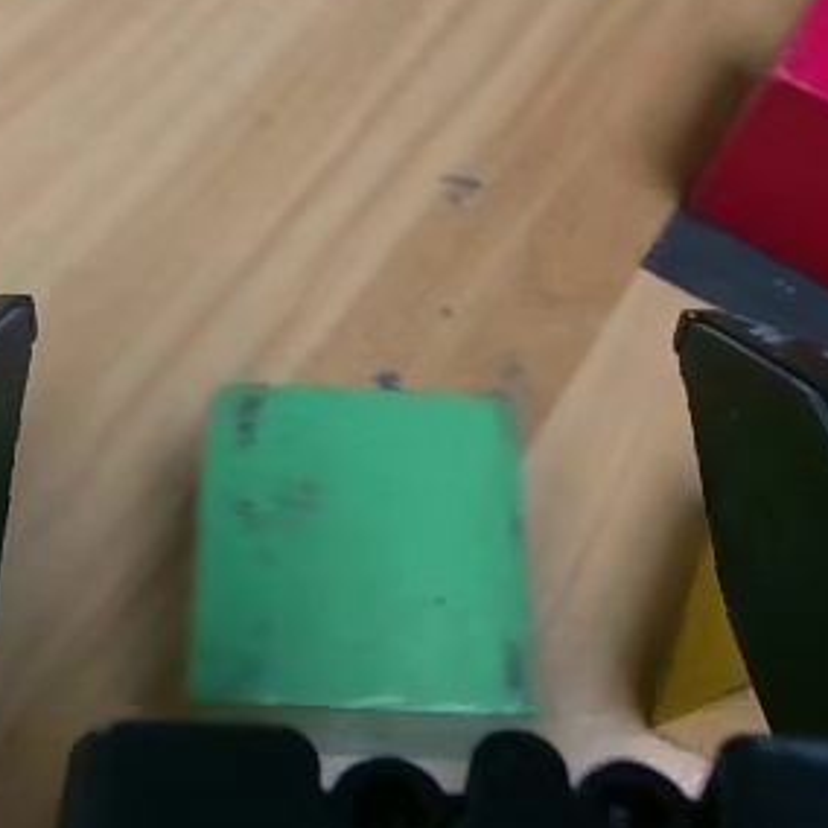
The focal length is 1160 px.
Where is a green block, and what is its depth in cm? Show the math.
Position in the image: (365, 543)
Edges: (194, 560), (528, 581)
Apparent size = √((528 − 194)² + (581 − 560)²) = 335 px
Real size ≈ 3.9 cm
Distance from the camera = focal length × real size ÷ apparent size = 1160 × 3.9 ÷ 335 = 13.5 cm
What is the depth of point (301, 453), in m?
0.140
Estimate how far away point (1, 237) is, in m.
0.199
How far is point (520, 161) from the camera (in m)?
0.213
